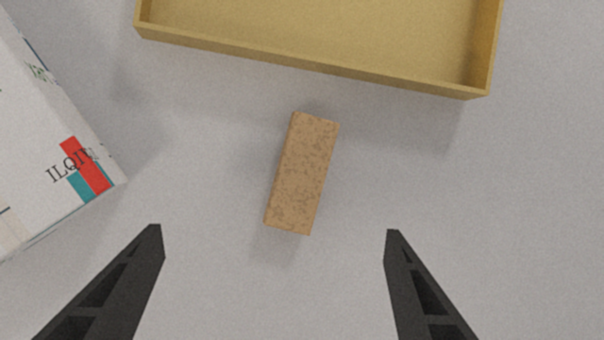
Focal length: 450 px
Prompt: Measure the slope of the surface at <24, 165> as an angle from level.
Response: 0°

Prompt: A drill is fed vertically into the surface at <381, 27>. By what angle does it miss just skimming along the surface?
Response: 90°

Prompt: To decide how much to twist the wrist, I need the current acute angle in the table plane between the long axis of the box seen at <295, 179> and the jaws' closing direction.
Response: 76°

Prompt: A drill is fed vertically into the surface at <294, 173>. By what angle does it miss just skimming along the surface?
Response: 90°

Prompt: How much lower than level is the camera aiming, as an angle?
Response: 81°

